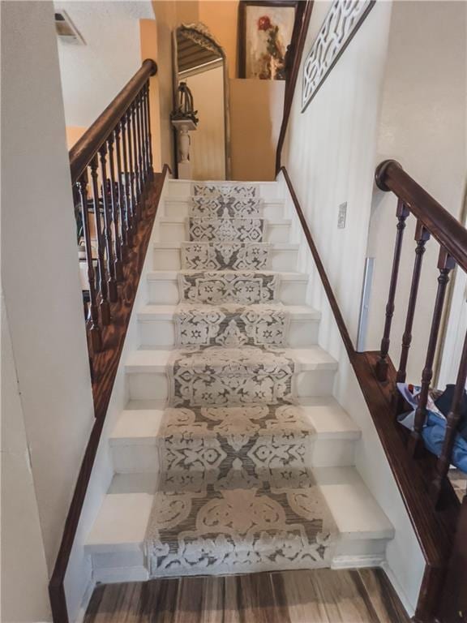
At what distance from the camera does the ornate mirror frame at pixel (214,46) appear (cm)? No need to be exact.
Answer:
around 386 cm
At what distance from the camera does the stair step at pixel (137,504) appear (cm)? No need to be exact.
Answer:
around 138 cm
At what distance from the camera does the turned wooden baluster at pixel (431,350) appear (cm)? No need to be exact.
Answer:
around 126 cm
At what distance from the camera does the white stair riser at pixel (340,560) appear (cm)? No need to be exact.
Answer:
around 132 cm
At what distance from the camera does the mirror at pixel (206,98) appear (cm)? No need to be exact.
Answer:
around 393 cm
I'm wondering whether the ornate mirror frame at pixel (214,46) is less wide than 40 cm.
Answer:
no
